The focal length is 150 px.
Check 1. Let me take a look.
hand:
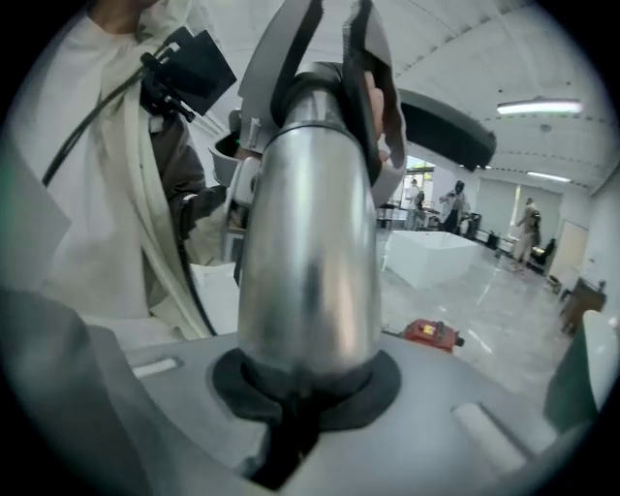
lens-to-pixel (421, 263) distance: 153 centimeters
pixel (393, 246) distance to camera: 205 centimeters
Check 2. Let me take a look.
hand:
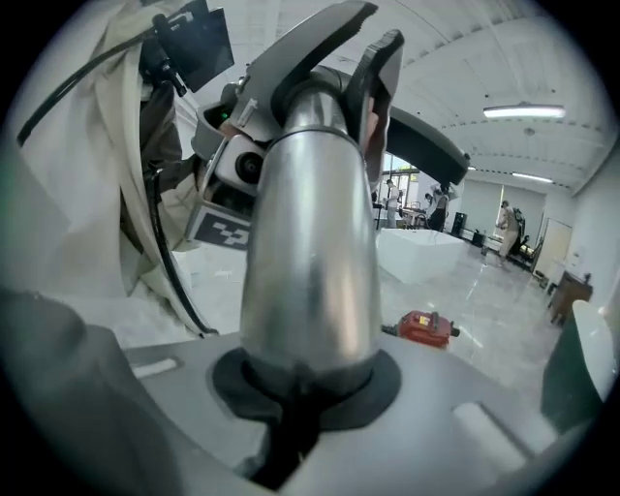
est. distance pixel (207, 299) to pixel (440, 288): 286 centimeters
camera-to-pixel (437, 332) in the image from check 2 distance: 54 centimeters
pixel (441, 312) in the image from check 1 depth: 120 centimeters
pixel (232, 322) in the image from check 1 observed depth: 113 centimeters
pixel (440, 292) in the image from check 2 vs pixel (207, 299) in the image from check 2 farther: pixel (440, 292) in the image from check 2
